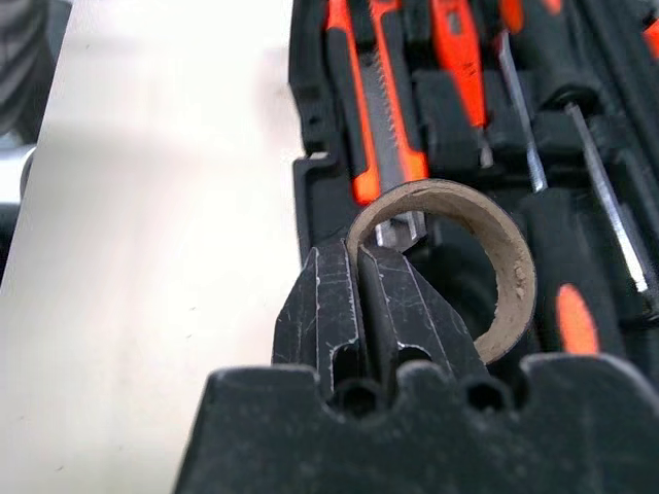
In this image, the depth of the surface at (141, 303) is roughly 0.153 m.
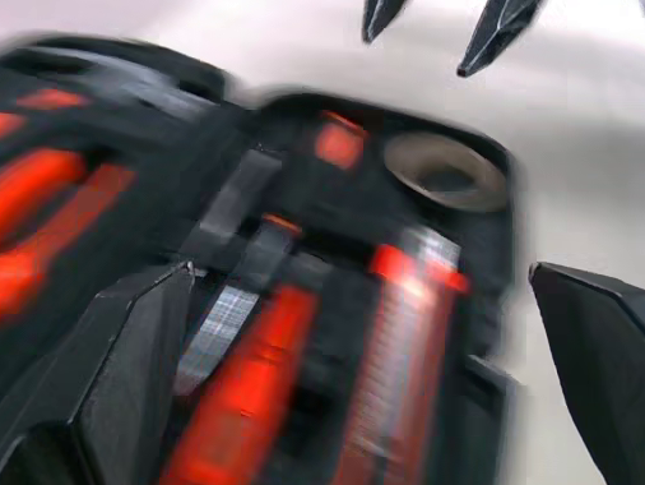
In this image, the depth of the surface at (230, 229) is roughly 0.198 m.
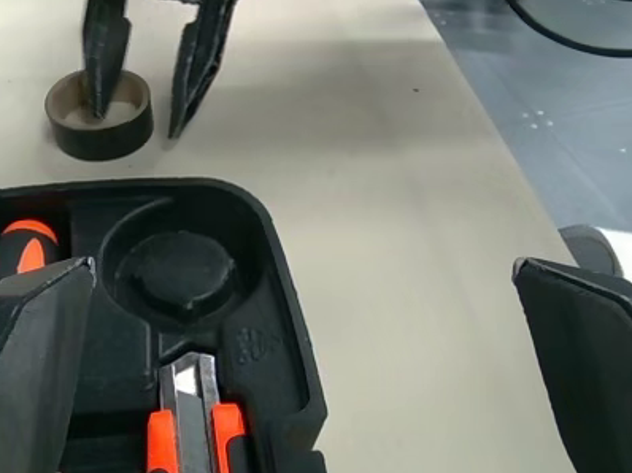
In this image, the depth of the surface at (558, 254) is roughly 0.261 m.
